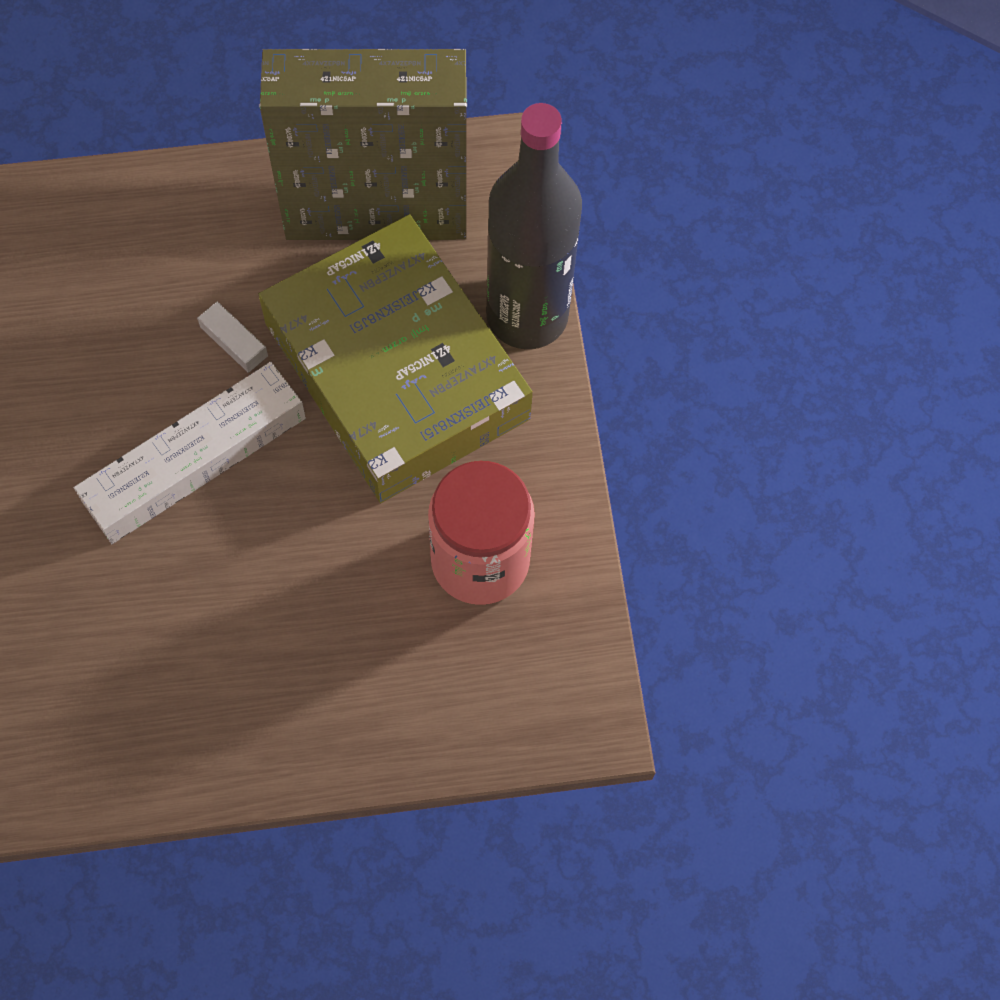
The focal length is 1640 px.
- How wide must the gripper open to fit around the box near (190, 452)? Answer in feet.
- 0.2 ft
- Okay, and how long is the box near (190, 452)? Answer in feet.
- 0.7 ft
